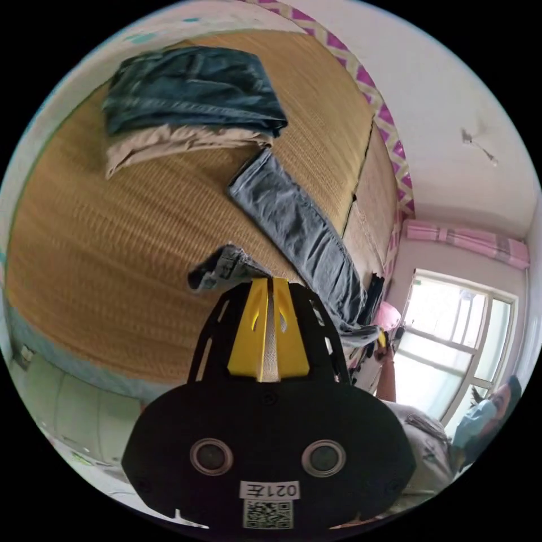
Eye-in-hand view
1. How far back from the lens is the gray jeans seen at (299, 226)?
approximately 21.1in
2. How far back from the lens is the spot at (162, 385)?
approximately 13.1in
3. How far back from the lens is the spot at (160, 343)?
approximately 12.9in
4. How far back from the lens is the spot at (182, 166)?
approximately 11.2in
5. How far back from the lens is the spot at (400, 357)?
approximately 67.5in
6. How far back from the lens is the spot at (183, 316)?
approximately 14.2in
